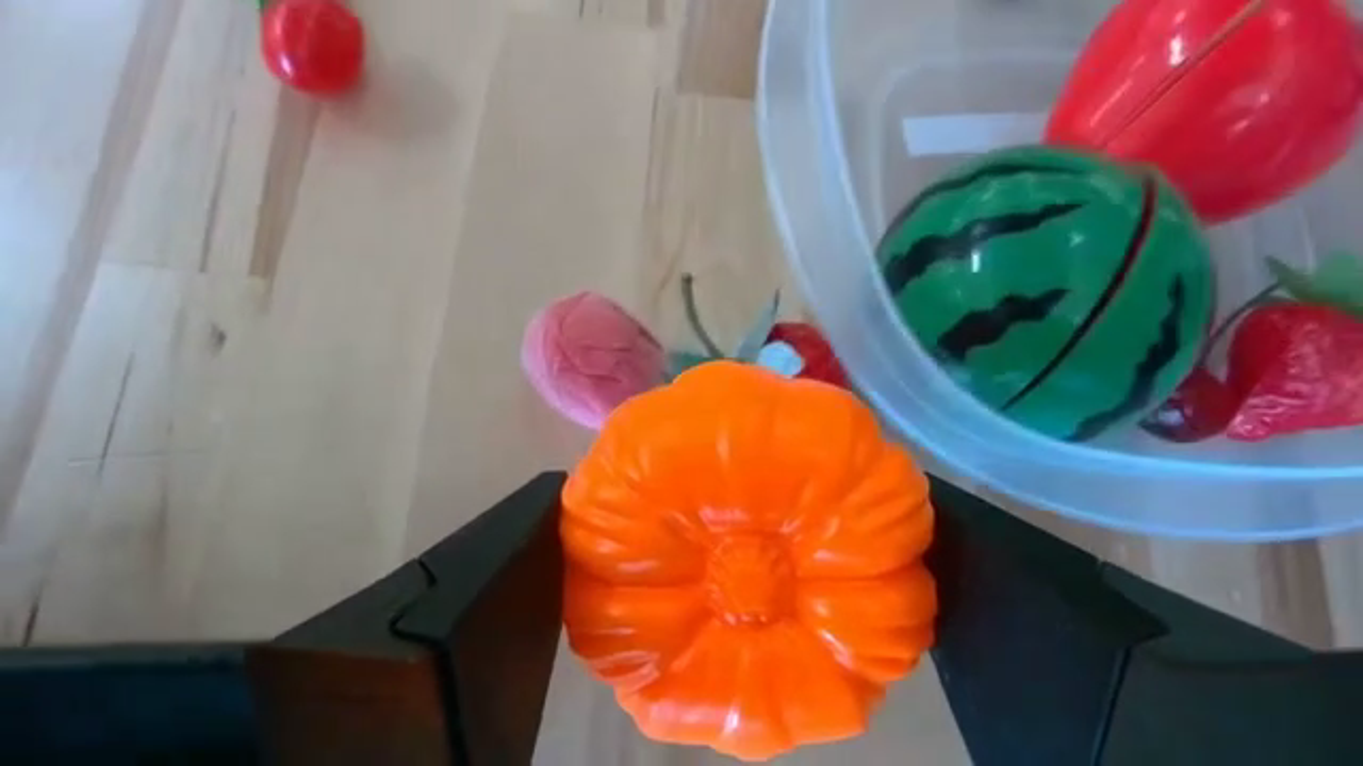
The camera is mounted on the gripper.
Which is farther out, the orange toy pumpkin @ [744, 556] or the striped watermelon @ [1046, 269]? striped watermelon
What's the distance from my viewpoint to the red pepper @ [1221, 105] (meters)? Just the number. 0.141
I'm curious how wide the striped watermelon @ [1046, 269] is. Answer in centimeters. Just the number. 5.5
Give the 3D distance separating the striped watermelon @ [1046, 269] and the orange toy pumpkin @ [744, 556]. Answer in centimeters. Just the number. 7.3
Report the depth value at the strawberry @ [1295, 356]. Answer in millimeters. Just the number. 154
